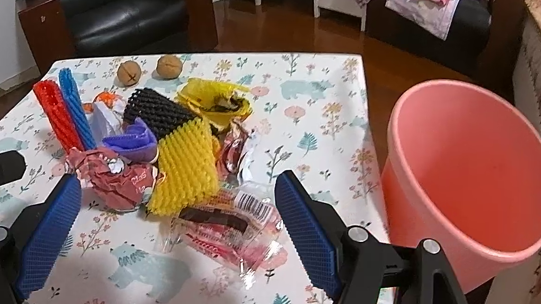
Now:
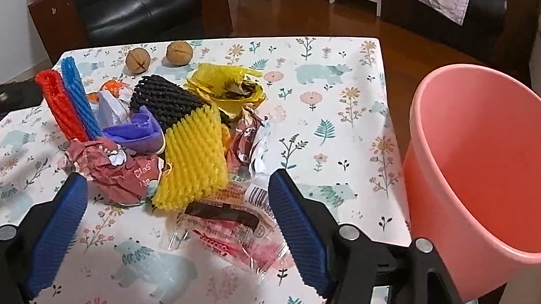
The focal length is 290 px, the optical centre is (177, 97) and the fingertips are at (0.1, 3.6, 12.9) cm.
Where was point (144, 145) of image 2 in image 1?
[141, 155]
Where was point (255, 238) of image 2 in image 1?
[244, 240]
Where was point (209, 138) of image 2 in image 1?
[200, 148]
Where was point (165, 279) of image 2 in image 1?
[161, 280]
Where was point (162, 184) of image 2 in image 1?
[156, 191]
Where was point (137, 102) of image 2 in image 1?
[131, 113]
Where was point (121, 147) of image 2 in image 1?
[119, 155]
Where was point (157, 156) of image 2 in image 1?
[151, 165]
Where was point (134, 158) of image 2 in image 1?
[130, 167]
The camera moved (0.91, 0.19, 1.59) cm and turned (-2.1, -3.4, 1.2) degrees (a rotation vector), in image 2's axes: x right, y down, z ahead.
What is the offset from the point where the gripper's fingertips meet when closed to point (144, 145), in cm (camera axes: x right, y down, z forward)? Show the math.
Same point in image 1: (141, 155)
Lens distortion: too large to triangulate
Depth by eye ~ 20.1 cm
Right of the camera = (x - centre x) * depth / focal length = (144 - 177) * 20.1 / 290 = -2.3 cm
Down from the camera = (y - centre y) * depth / focal length = (145 - 97) * 20.1 / 290 = 3.3 cm
From the fingertips = (right, down, depth) - fingertips = (-2.3, 3.3, 20.1) - (0.1, 3.6, 12.9) = (-2.4, -0.3, 7.2) cm
Between the fingers? no
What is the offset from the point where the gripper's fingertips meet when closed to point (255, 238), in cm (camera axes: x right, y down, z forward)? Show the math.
Same point in image 1: (244, 240)
Lens distortion: large, but it has little effect on this depth
With the camera's turn undone = (244, 240) rotated by (2.1, 3.4, -1.2) degrees = (264, 228)
Disparity in y = 228 - 238 = -10 px
Pixels from centre = 228 - 97 = 131 px
Depth = (focal length * move down - pixels from centre * move ahead) / disparity = (290 * 0.19 - 131 * 1.59) / (-10) = (55.1 - 208.29) / (-10) = -153.19 / (-10) = 15.3 cm
Right of the camera ~ 4.6 cm
Down from the camera ~ 8.4 cm
From the fingertips = (right, down, depth) - fingertips = (4.6, 8.4, 15.3) - (0.1, 3.6, 12.9) = (4.5, 4.8, 2.4) cm
Between the fingers? no
